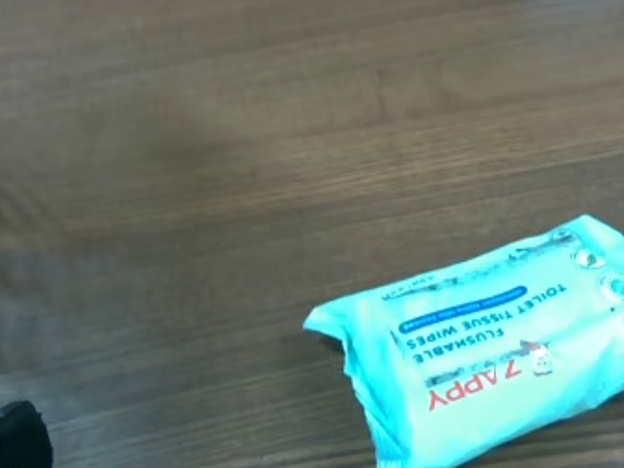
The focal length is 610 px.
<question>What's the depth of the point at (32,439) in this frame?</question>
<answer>0.093 m</answer>
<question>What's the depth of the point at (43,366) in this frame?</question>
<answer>0.263 m</answer>
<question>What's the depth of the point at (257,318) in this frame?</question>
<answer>0.263 m</answer>
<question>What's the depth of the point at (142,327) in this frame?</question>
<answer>0.269 m</answer>
